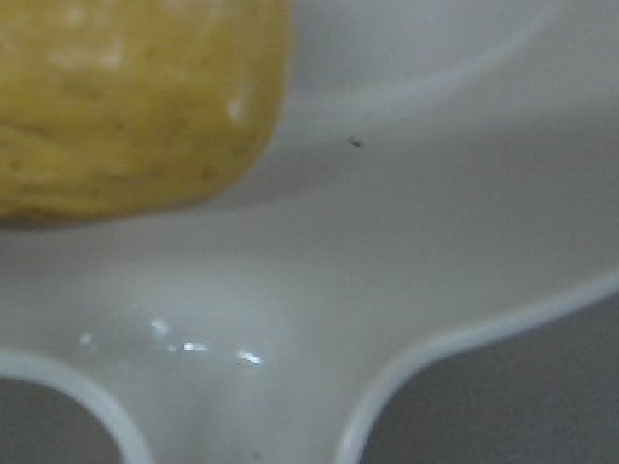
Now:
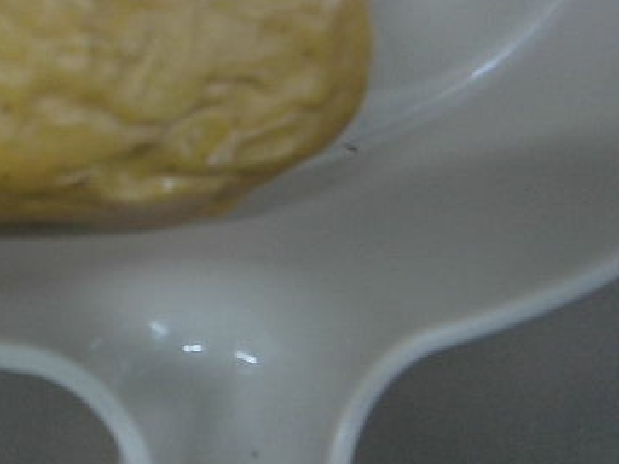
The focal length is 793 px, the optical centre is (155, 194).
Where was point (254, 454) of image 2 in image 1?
moved
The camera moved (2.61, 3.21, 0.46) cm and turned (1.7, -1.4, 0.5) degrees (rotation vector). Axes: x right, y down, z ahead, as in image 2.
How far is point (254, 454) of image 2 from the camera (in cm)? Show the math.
In image 1: it moved, so can't triangulate
Estimated depth ≈ 10.6 cm
